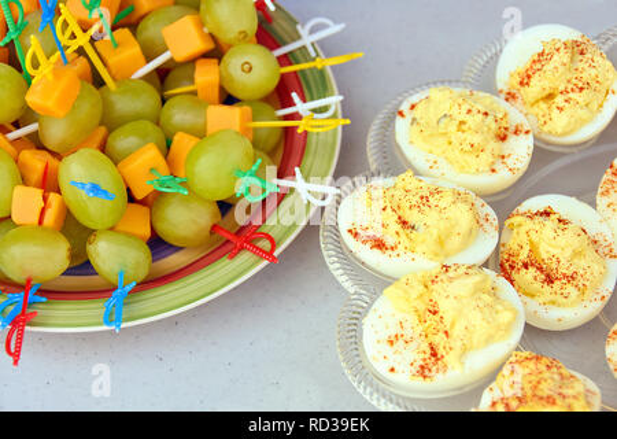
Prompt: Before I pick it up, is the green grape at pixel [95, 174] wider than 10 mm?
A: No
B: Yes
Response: B: Yes

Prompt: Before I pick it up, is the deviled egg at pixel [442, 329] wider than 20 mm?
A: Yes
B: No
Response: A: Yes

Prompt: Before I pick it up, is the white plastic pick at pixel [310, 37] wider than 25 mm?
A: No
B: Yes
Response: A: No

